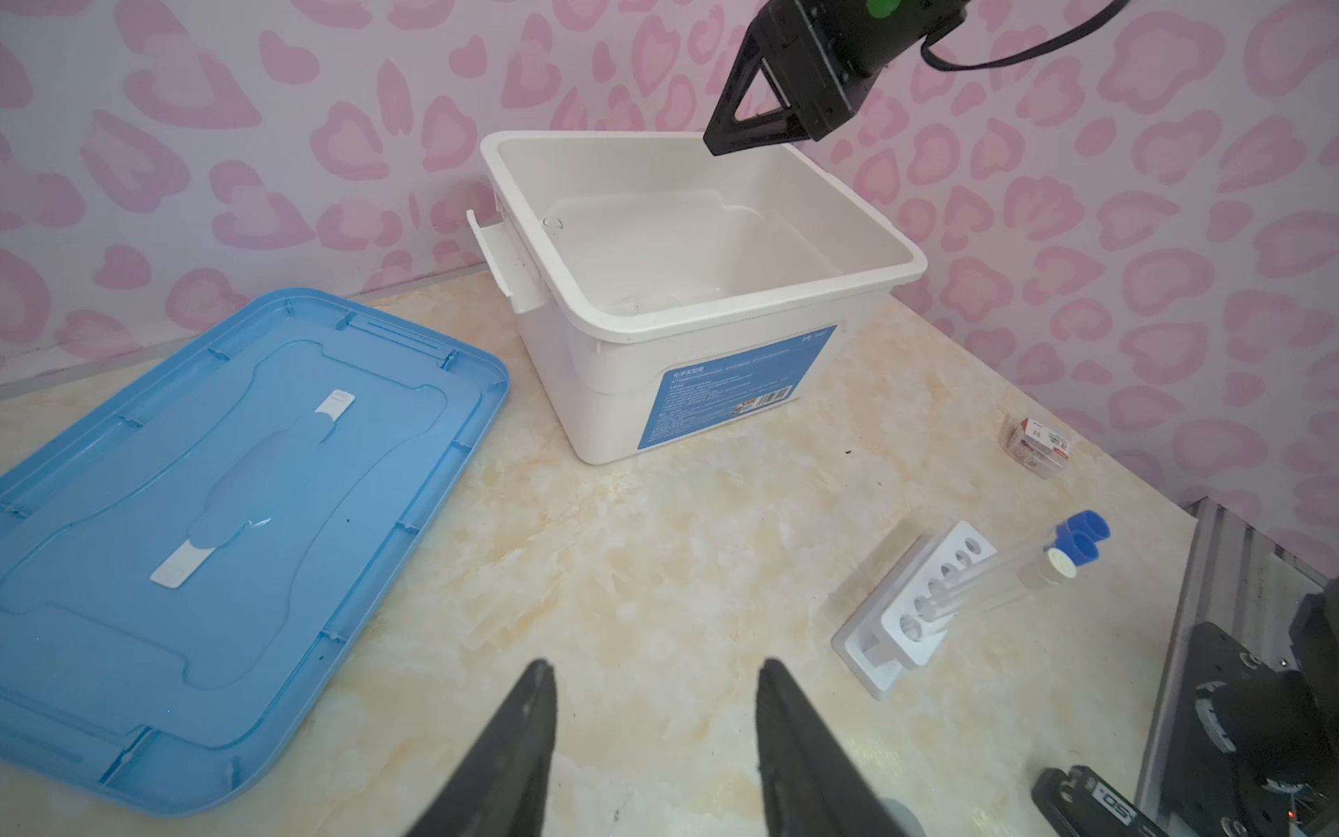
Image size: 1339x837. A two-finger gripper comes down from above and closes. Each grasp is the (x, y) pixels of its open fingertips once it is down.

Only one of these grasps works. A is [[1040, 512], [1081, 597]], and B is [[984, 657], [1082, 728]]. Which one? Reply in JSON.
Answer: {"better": "A", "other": "misses"}

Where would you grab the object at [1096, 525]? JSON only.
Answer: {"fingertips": [[1001, 515], [1084, 577]]}

